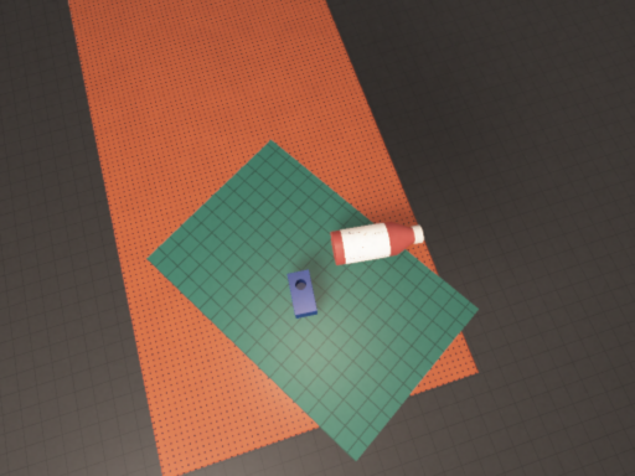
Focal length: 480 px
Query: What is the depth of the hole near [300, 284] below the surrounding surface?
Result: approximately 26 millimetres
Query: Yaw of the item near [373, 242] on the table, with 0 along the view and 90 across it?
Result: approximately 82 deg
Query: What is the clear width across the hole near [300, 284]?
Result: approximately 18 millimetres
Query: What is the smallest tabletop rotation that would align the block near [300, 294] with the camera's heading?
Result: approximately 9 deg
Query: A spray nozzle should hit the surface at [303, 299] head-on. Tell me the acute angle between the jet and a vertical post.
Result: approximately 0 deg
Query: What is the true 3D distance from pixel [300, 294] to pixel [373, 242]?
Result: approximately 144 millimetres
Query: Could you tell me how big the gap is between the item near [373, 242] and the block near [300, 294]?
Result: approximately 47 millimetres
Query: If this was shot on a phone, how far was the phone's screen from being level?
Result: approximately 18 deg
